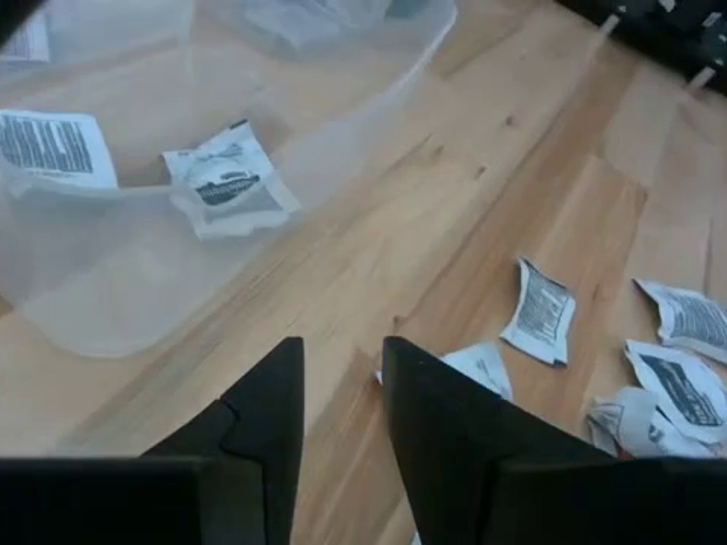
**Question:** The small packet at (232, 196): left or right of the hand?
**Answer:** left

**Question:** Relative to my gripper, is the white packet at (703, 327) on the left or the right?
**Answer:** right

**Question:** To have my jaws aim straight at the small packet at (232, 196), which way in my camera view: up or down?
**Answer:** up

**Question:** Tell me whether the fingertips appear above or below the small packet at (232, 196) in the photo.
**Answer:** below

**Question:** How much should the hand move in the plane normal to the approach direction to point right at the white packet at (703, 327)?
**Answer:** right 18.5 cm, down 4.8 cm

